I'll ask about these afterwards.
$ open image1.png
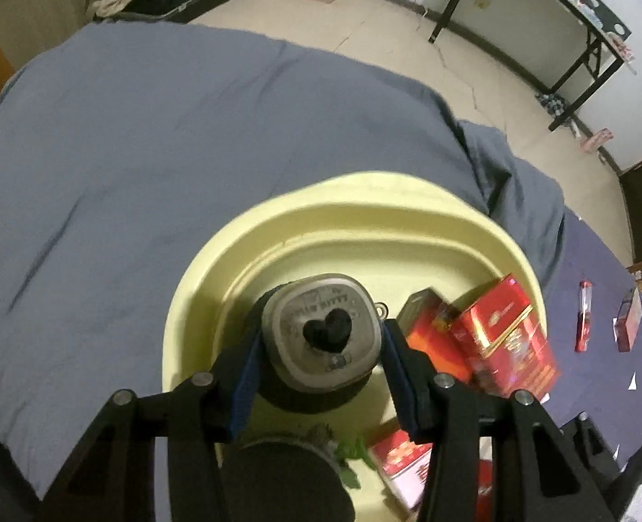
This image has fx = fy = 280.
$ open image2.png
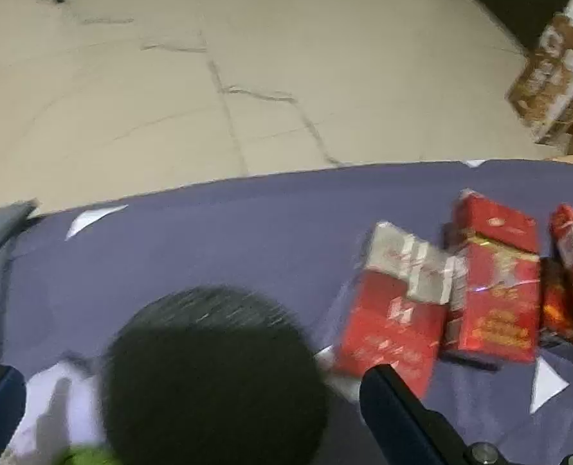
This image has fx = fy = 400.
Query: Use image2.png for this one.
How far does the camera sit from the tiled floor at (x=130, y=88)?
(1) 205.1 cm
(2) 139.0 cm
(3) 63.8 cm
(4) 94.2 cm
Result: 4
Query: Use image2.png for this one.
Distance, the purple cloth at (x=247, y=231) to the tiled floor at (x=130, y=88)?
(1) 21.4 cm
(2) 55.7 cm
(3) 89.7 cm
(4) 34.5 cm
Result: 3
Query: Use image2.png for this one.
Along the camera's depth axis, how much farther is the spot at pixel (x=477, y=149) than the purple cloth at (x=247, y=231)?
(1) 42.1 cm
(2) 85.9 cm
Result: 2
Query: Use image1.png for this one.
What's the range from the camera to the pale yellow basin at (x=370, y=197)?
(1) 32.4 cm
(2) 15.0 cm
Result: 2
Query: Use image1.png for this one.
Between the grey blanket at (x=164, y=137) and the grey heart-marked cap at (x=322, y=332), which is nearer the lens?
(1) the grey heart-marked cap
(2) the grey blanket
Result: 1
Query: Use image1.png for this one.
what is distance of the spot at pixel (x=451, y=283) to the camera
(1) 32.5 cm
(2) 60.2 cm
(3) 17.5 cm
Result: 3
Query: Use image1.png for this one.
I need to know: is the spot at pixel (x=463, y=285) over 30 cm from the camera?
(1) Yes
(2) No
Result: 2
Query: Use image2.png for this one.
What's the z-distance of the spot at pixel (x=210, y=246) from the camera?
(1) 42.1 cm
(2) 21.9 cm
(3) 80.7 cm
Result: 2
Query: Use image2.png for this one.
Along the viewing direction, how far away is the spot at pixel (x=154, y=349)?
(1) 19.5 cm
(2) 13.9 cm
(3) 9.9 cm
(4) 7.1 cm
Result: 3
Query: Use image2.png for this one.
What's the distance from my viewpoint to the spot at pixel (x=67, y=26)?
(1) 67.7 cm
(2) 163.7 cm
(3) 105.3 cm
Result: 3
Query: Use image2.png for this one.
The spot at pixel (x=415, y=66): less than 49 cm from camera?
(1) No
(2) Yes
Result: 1
